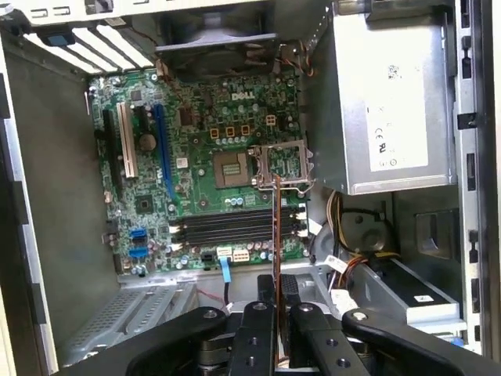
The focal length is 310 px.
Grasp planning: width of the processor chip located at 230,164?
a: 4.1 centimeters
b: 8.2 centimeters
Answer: a
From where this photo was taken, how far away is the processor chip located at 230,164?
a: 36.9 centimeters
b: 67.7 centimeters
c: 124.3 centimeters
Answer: a
